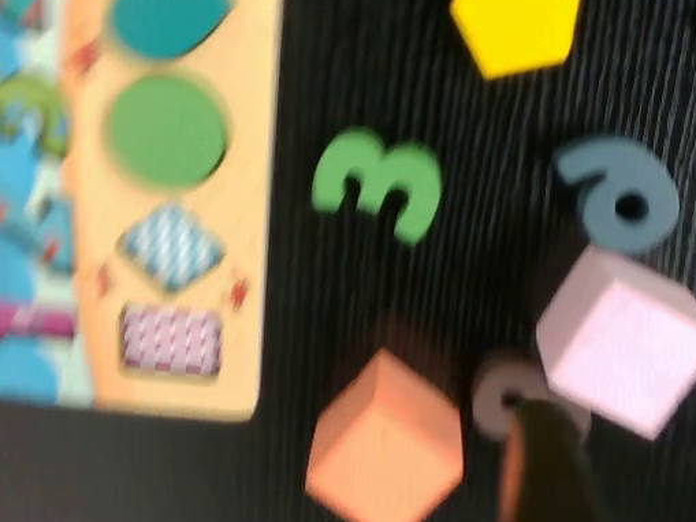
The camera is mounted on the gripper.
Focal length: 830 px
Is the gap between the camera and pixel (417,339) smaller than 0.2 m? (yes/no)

no

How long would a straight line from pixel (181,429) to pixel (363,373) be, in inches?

about 2.7 in

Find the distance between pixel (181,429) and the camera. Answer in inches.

about 11.3 in

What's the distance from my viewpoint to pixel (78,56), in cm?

about 24.8 cm

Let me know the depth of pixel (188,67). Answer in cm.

about 24.5 cm

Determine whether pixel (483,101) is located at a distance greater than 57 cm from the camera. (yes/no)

no

